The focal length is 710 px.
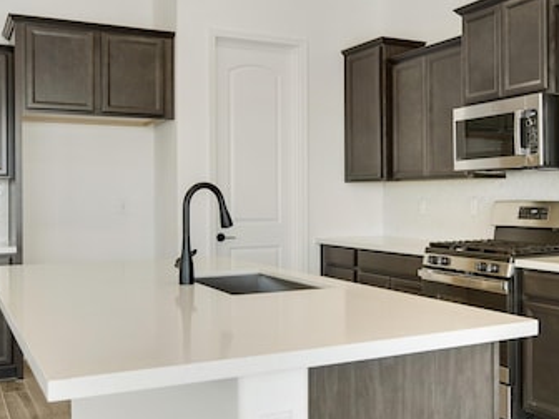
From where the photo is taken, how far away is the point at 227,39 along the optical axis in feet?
17.2

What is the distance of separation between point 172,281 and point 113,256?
2.96m

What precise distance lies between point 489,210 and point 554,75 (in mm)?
1221

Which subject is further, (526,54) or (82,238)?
(82,238)

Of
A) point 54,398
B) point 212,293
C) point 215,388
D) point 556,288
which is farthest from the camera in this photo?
point 556,288

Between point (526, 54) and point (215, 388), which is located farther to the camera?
point (526, 54)

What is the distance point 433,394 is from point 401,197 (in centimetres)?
395

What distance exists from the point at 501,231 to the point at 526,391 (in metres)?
1.18

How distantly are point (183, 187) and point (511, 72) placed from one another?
2.37m

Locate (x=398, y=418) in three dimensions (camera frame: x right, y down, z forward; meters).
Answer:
(0.29, 0.51, 1.73)

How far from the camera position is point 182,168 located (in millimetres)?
5049

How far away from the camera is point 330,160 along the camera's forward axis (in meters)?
5.68

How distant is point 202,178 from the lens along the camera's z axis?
5.13 metres

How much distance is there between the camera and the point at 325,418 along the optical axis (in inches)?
63.9

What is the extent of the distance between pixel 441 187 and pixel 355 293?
299 cm

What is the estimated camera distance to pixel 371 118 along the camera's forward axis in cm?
534

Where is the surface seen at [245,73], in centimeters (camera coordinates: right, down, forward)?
(-25, -103, 538)

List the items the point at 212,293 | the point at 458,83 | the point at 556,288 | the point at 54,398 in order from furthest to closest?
1. the point at 458,83
2. the point at 556,288
3. the point at 212,293
4. the point at 54,398

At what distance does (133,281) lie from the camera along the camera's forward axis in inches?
105

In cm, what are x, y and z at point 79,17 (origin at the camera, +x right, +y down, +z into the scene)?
(-148, -142, 534)

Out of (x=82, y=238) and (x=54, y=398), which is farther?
(x=82, y=238)

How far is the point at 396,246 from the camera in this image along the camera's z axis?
4804 millimetres

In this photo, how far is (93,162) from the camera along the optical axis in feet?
17.7
